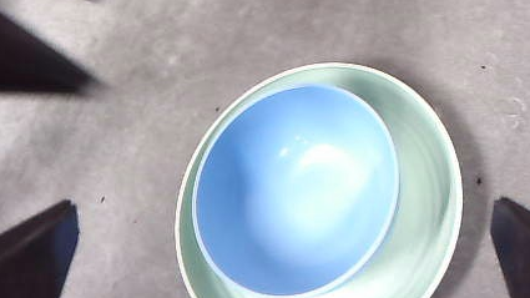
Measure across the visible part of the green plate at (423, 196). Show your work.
Actual size ≈ 19.2 cm
Opposite edges: (176, 213), (462, 213)
Size in the image = 462 − 176 = 286 px
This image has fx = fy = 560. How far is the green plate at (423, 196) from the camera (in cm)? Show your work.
Depth = focal length × actual size / size in the image = 560 × 19.2 / 286 = 37.6 cm
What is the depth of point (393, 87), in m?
0.383
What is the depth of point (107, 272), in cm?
43.1
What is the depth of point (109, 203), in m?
0.462
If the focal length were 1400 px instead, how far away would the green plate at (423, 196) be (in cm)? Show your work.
Depth = focal length × actual size / size in the image = 1400 × 19.2 / 286 = 94.0 cm
